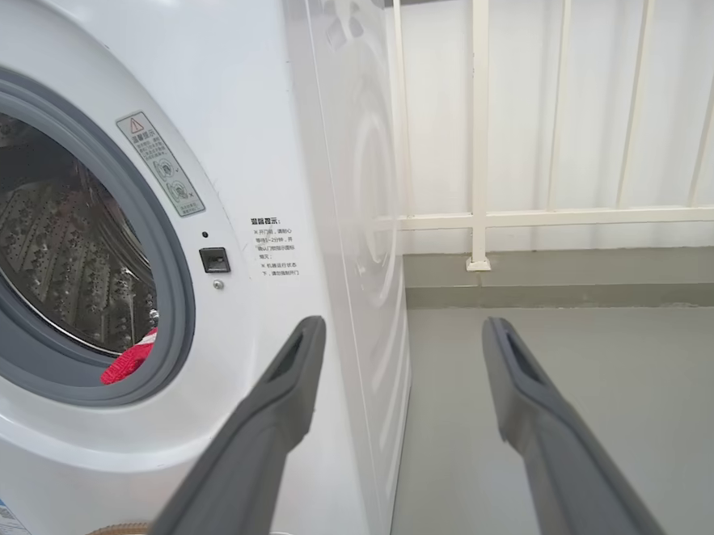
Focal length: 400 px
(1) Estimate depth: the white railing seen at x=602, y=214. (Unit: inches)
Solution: Estimated at 44.2in.
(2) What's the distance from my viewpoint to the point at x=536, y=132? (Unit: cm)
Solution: 113.6cm from the camera.
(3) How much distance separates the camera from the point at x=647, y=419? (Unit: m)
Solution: 0.687m or so.
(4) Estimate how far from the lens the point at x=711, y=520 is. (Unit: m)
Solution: It's about 0.493m away.
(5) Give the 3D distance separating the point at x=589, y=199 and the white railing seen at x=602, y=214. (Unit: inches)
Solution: I get 2.6in.
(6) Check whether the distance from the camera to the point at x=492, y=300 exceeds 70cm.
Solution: Yes
